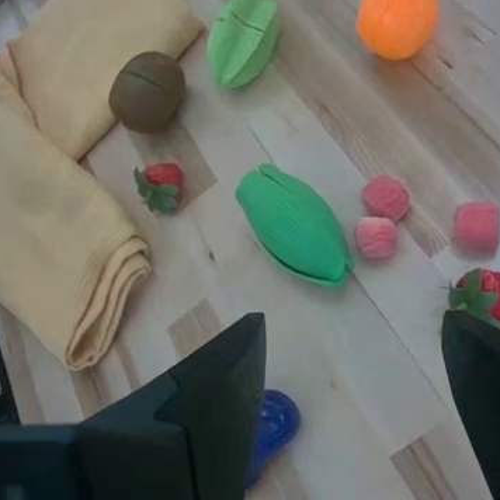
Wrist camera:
The side-to-side move that centers the gripper on the strawberry @ x=483, y=294 is 0.08 m to the right.
Laterally, the yellow cloth @ x=55, y=249 lies away from the gripper tips by 0.21 m to the left.
Looking down the gripper's axis, the fingertips are behind the strawberry @ x=483, y=294 by 0.12 m.
